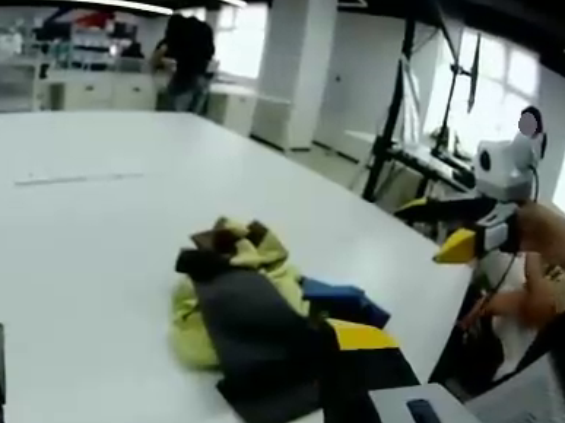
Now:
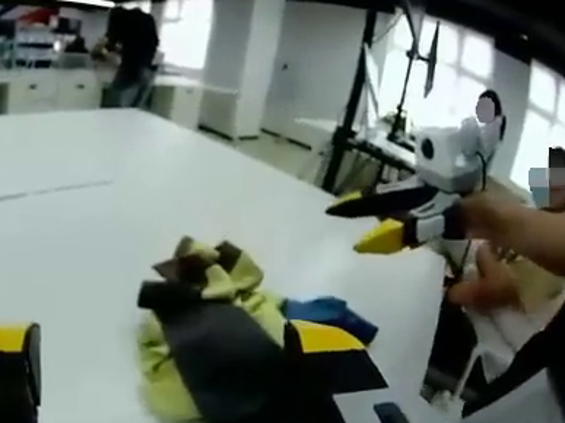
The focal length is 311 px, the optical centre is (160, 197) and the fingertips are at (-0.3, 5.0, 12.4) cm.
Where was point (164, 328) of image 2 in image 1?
[196, 287]
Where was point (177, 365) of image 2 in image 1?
[203, 319]
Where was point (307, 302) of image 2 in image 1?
[327, 285]
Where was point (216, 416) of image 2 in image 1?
[233, 368]
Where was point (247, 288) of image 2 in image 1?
[271, 262]
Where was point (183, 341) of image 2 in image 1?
[211, 299]
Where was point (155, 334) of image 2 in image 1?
[188, 292]
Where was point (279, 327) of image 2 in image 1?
[296, 296]
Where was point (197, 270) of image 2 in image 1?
[229, 243]
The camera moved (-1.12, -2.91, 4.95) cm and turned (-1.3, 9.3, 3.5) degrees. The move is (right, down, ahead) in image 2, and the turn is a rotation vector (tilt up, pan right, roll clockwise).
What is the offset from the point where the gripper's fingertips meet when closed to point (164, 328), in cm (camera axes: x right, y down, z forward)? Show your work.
In image 1: (196, 287)
Lens distortion: too large to triangulate
Estimated depth ≈ 23.3 cm
Right of the camera ≈ 0.3 cm
Down from the camera ≈ 10.6 cm
From the fingertips = (right, down, depth) - fingertips = (0.3, 10.6, 23.3) - (-0.3, 5.0, 12.4) = (0.6, 5.6, 10.9) cm
Between the fingers? no
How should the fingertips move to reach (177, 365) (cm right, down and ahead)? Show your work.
In image 1: (203, 319)
Lens distortion: too large to triangulate
Estimated depth ≈ 19.8 cm
Right of the camera ≈ 1.2 cm
Down from the camera ≈ 12.0 cm
From the fingertips = (right, down, depth) - fingertips = (1.2, 12.0, 19.8) - (-0.3, 5.0, 12.4) = (1.5, 7.0, 7.4) cm
Between the fingers? no
